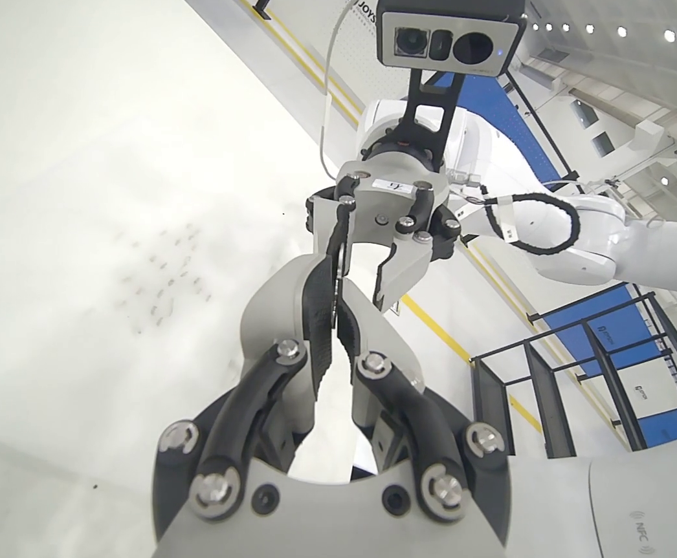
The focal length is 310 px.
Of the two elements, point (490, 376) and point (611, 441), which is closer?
point (490, 376)

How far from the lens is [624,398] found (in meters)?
1.476

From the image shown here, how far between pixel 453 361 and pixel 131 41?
7.181 feet

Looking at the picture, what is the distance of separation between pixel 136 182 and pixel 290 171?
241 millimetres

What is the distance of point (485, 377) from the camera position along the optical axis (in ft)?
7.087

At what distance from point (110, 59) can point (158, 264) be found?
251 mm

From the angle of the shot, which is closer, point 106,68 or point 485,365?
point 106,68

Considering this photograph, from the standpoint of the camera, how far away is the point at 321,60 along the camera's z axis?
2.572 meters

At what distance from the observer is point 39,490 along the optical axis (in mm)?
151

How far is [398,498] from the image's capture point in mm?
61

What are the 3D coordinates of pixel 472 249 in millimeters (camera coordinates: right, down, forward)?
(1564, -347, 3604)

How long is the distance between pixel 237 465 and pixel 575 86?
6937 mm

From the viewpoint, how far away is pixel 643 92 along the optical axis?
14.149 ft

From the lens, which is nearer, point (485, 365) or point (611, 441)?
point (485, 365)

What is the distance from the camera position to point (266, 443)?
77 millimetres

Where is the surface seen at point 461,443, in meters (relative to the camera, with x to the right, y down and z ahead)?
(0.030, 0.040, 0.073)

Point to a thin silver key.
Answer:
[339,271]

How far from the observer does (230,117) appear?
42.4 cm
